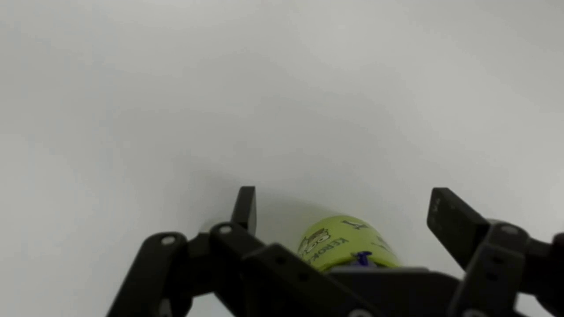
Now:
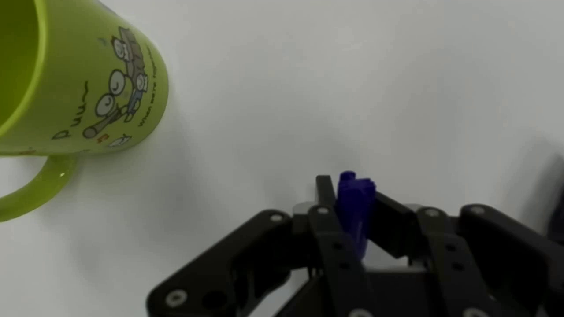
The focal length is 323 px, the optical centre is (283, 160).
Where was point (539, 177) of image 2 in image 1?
out of view
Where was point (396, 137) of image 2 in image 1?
hidden
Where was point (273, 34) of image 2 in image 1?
[383, 210]
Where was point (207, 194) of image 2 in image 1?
out of view
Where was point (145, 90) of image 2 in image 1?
hidden
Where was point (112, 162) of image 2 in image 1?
out of view
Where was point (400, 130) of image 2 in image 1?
hidden
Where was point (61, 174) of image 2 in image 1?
out of view
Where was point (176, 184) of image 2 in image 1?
out of view
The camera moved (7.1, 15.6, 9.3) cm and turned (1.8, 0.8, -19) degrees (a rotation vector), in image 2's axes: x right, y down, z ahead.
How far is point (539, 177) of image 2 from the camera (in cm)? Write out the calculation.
Same point in image 1: out of view, so can't triangulate
Depth ~ 18.4 cm
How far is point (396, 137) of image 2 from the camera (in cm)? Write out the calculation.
Same point in image 1: hidden, so can't triangulate
Depth ~ 19.2 cm
